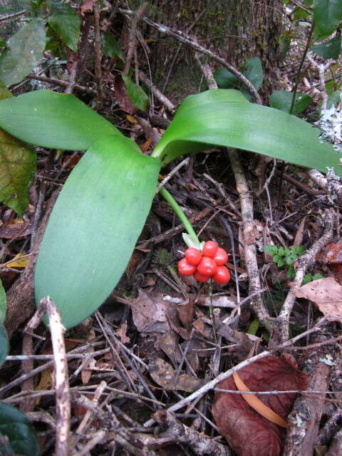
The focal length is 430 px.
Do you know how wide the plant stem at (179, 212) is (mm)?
~5 mm.
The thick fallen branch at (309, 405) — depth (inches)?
~9.9 in.
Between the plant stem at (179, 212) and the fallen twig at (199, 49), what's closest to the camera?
The plant stem.
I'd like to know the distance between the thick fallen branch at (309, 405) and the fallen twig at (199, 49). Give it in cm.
~28.8 cm.
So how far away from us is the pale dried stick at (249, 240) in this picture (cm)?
~32.7 cm.
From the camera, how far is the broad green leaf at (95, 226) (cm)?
~25.4 cm.
